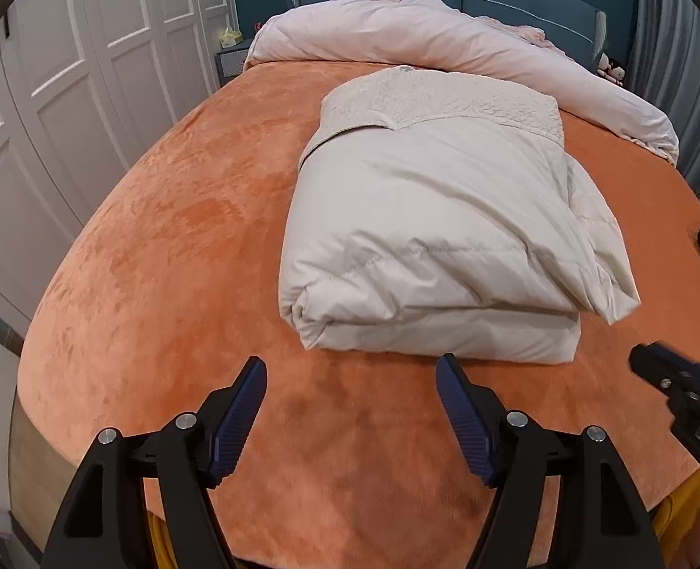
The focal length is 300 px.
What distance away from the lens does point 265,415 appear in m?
0.20

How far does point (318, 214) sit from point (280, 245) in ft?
0.43

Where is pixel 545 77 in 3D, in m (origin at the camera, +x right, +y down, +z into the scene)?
(0.584, -0.621, 0.577)

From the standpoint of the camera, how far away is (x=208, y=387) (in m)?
0.21

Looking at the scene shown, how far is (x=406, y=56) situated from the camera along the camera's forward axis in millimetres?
697

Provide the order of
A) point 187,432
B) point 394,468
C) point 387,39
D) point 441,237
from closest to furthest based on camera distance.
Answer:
point 187,432, point 441,237, point 394,468, point 387,39

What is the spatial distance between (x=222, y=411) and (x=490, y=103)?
0.29 metres

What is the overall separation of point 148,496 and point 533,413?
313 mm

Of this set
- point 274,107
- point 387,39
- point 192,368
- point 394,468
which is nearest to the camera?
point 394,468

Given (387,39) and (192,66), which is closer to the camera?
(387,39)

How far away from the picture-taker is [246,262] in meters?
0.28

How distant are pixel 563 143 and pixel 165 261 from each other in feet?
1.40

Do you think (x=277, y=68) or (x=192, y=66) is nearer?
(x=277, y=68)

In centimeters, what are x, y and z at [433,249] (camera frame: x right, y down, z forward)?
(4.3, -1.8, 14.9)

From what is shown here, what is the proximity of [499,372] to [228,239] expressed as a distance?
0.29m

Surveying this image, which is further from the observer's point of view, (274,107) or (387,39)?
(387,39)

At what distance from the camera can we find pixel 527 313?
0.614 feet

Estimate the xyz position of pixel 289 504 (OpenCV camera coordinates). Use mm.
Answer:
(-42, 151, 161)

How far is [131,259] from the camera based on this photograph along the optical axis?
27.5cm

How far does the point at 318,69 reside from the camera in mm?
694

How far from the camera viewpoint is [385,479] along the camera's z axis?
17.2 centimetres

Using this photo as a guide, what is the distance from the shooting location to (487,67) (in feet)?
2.09

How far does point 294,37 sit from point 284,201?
2.623 ft
